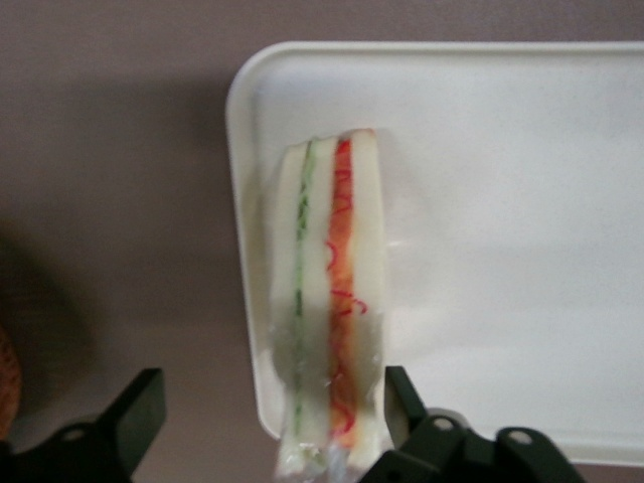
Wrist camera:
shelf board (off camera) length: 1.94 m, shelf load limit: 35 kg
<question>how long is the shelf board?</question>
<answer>The shelf board is 1.94 m long.</answer>
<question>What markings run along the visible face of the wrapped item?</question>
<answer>Green and red-orange stripes with red squiggles</answer>
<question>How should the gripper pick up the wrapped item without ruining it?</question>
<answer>Gently, with a light grip</answer>
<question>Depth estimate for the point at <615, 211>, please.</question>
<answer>0.210 m.</answer>
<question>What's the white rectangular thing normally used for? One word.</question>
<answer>Carrying</answer>
